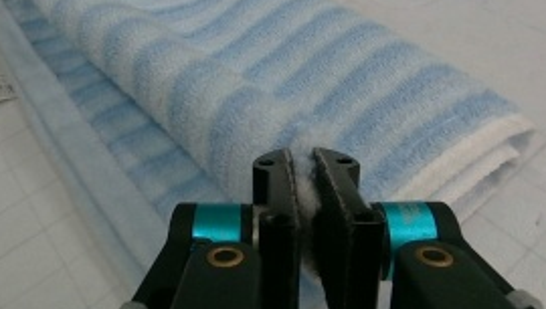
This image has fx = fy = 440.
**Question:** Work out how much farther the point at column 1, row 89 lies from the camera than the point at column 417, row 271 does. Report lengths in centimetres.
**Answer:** That's about 13.9 cm.

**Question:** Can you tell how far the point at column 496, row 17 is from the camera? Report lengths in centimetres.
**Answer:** Estimated at 22.0 cm.

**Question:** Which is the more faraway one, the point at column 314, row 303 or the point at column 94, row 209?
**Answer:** It's the point at column 94, row 209.

